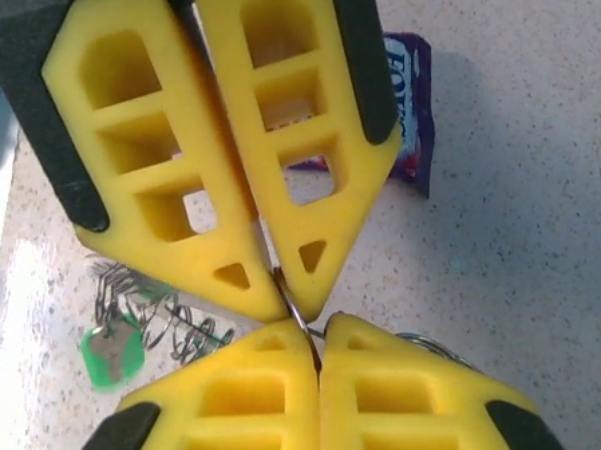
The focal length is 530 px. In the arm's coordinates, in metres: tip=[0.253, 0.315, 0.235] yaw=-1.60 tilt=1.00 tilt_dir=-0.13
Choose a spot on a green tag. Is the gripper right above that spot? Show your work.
Green tag: at (113, 348)
Going straight down, the gripper lands at: (260, 422)
Offset right in the picture ≈ -0.084 m
Offset up in the picture ≈ 0.037 m
Picture right, in the arm's axes = (cos(yaw), sin(yaw)) = (cos(-1.60), sin(-1.60)) = (-0.029, -1.000)
Picture up, in the arm's axes = (-sin(yaw), cos(yaw)) = (1.000, -0.029)
Move = offset right × picture right + offset up × picture up = -0.084 × (-0.029, -1.000) + 0.037 × (1.000, -0.029) = (0.039, 0.083) m
Goal = tip + move = (0.253, 0.315) + (0.039, 0.083) = (0.292, 0.398) m
Length of the move = √(0.039² + 0.083²) = 0.092 m
Lined up (within 0.02 m)? 0.092 ≥ 0.02, so no
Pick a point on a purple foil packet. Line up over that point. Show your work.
Purple foil packet: at (410, 54)
Going straight down, the gripper lands at: (260, 422)
Offset right in the picture ≈ 0.099 m
Offset up in the picture ≈ 0.244 m
Picture right, in the arm's axes = (cos(yaw), sin(yaw)) = (cos(-1.60), sin(-1.60)) = (-0.029, -1.000)
Picture up, in the arm's axes = (-sin(yaw), cos(yaw)) = (1.000, -0.029)
Move = offset right × picture right + offset up × picture up = 0.099 × (-0.029, -1.000) + 0.244 × (1.000, -0.029) = (0.241, -0.106) m
Goal = tip + move = (0.253, 0.315) + (0.241, -0.106) = (0.494, 0.209) m
Length of the move = √(0.241² + (-0.106)²) = 0.263 m
Lined up before moving (within 0.02 m)? 0.263 ≥ 0.02, so no
